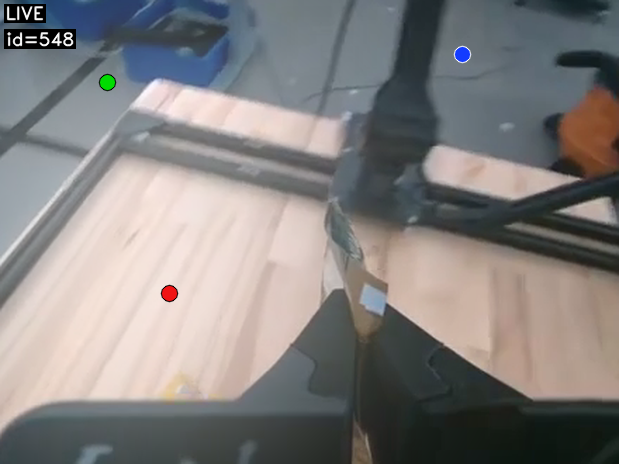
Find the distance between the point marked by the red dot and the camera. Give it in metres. Around 0.51 m.
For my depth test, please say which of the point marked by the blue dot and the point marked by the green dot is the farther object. The point marked by the blue dot is the more distant one.
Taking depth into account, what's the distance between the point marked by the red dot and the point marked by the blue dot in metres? ~2.86 m
